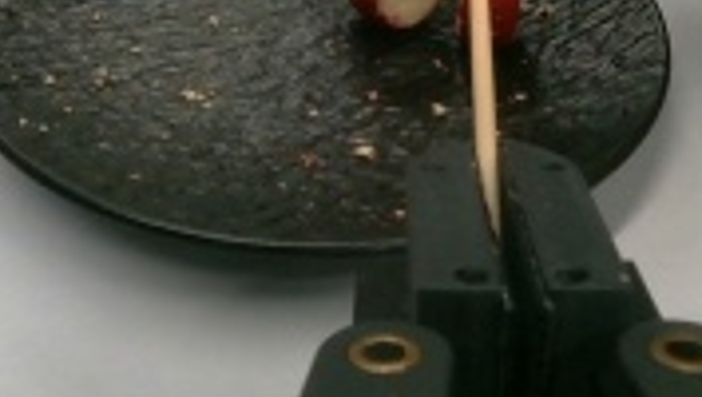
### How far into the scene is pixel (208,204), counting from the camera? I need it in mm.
~201 mm

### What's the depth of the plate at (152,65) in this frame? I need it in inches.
~9.9 in

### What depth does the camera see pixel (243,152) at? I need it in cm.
~22.5 cm

